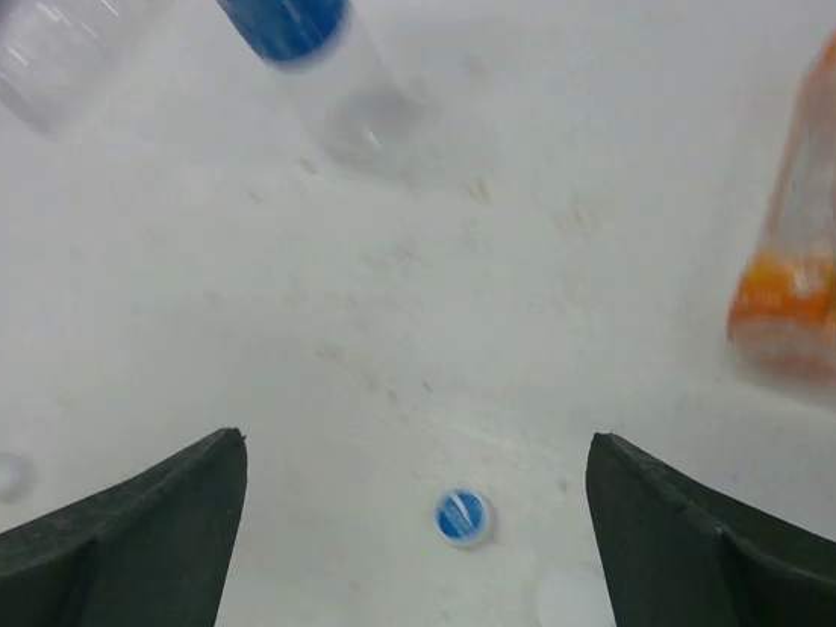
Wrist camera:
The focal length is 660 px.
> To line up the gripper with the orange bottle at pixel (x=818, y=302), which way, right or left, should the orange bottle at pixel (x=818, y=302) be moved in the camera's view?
left
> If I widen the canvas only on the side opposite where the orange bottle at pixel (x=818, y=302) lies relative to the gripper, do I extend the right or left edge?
left
